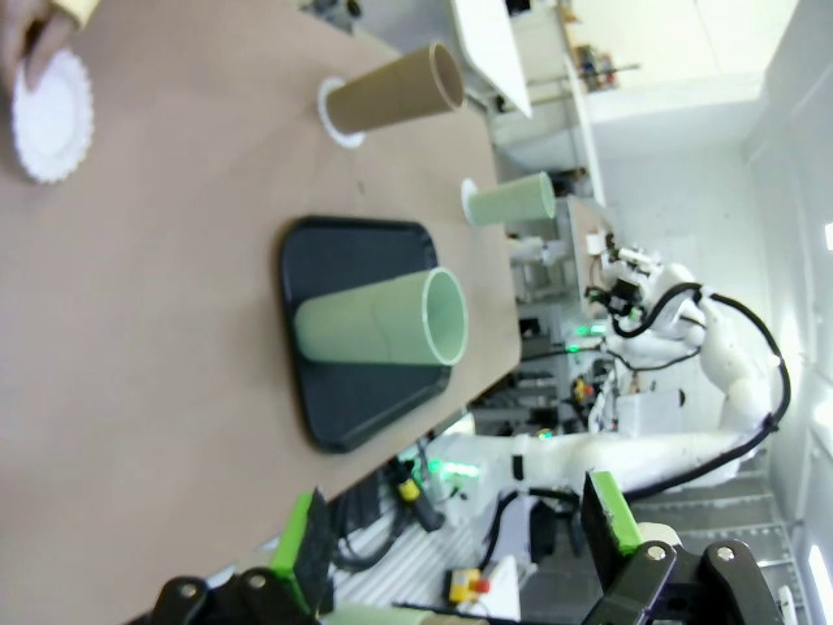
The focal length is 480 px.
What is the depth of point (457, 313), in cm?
45.5
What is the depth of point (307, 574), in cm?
11.0
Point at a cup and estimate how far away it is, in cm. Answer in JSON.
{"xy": [406, 319], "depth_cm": 39.0}
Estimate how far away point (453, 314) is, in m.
0.457
